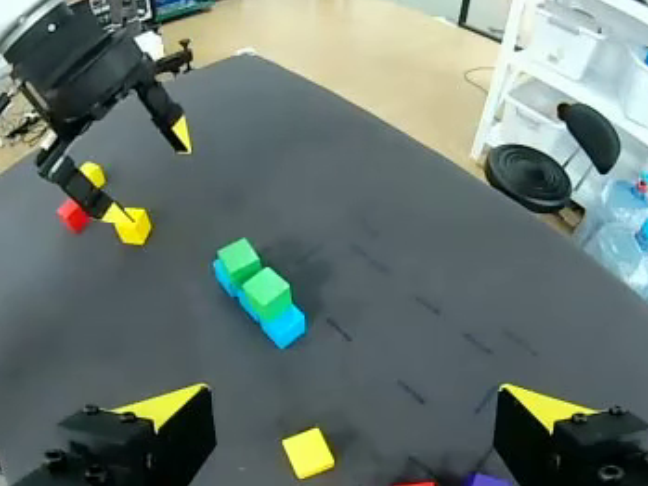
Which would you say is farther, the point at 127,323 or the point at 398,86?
the point at 398,86

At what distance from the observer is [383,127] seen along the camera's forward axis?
0.583m

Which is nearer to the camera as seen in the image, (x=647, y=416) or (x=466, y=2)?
(x=647, y=416)

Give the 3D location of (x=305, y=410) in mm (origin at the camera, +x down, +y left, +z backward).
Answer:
(143, 18, -314)

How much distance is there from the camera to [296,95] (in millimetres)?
646

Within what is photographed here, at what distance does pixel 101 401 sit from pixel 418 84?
2.358 m

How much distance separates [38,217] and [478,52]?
3.076 meters

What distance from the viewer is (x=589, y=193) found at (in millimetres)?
1143

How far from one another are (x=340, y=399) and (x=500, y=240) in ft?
0.881

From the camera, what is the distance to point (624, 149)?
4.170ft

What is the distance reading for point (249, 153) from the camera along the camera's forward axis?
0.541 metres

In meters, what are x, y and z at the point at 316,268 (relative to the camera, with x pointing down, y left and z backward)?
(0.026, 0.008, -0.413)

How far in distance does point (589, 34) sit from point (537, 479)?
1508mm

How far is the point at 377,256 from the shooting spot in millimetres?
421

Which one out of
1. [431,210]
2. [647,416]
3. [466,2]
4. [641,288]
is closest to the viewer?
[647,416]

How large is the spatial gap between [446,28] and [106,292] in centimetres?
349.2

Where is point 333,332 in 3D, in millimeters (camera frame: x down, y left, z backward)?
(85, -8, -363)

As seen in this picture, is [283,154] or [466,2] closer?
[283,154]

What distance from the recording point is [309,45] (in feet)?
8.487

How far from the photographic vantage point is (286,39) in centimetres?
266.2

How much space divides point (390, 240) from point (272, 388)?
21.0 centimetres

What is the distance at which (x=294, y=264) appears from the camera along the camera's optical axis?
416mm

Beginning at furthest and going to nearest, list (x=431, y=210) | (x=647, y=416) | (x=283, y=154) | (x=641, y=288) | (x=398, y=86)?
(x=398, y=86)
(x=641, y=288)
(x=283, y=154)
(x=431, y=210)
(x=647, y=416)
